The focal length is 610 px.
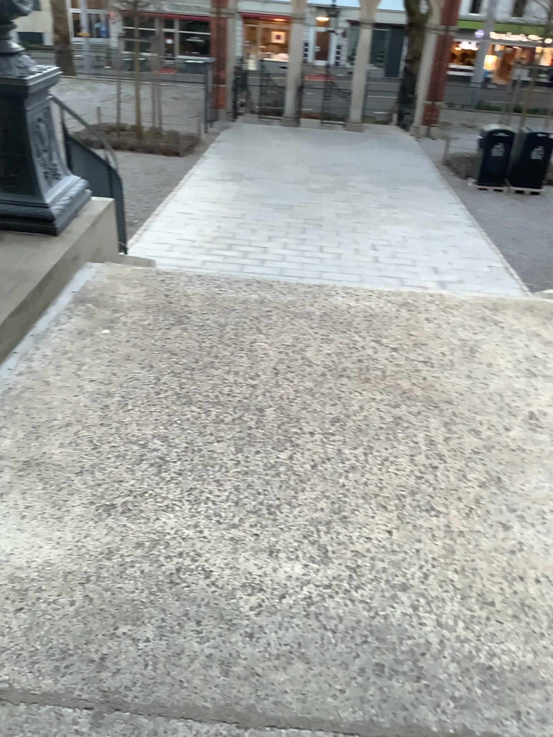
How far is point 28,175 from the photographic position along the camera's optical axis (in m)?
3.24

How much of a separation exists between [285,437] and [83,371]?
35.7 inches

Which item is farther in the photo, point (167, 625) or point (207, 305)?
point (207, 305)

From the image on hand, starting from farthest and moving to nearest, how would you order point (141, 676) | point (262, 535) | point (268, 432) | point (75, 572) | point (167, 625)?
point (268, 432)
point (262, 535)
point (75, 572)
point (167, 625)
point (141, 676)

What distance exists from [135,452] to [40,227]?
176 cm

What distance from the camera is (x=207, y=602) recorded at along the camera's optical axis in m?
1.60

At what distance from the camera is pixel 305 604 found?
161cm

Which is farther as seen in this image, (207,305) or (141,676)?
(207,305)

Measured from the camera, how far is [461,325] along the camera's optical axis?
10.1 ft

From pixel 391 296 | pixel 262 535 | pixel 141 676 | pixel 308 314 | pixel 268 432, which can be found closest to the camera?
pixel 141 676

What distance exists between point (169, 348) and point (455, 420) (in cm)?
125

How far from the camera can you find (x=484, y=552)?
181cm

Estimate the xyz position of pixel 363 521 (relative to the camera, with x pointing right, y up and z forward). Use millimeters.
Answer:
(272, -498, 1885)

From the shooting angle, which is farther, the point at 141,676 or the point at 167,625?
the point at 167,625

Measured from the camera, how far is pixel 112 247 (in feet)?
12.7

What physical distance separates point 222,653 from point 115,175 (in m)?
3.27

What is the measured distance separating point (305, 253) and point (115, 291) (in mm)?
1407

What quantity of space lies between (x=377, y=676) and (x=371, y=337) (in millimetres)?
1719

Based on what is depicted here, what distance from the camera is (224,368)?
2.59 meters

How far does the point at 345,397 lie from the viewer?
8.06ft

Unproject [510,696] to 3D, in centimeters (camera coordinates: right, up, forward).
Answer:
(55, -79, 143)

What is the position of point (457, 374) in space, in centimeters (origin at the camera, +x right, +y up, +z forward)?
(80, -6, 266)

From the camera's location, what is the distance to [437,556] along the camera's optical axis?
5.86 ft
